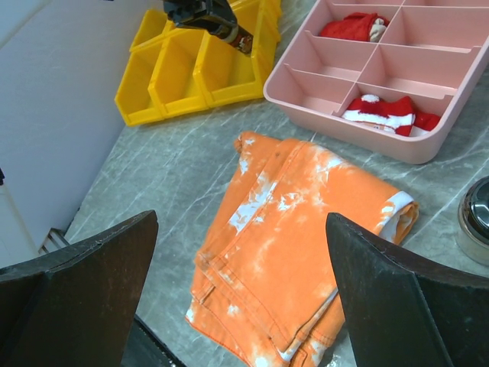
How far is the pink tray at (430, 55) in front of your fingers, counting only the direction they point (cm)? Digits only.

25.7

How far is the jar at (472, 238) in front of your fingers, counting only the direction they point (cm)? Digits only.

4.2

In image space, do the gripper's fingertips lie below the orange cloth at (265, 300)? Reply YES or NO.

NO

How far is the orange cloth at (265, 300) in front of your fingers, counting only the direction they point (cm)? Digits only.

4.3

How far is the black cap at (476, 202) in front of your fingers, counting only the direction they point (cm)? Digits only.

5.7

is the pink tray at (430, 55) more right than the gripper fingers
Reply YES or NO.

YES

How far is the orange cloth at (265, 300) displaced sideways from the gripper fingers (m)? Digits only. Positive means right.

0.024

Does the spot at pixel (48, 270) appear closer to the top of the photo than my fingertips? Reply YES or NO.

NO

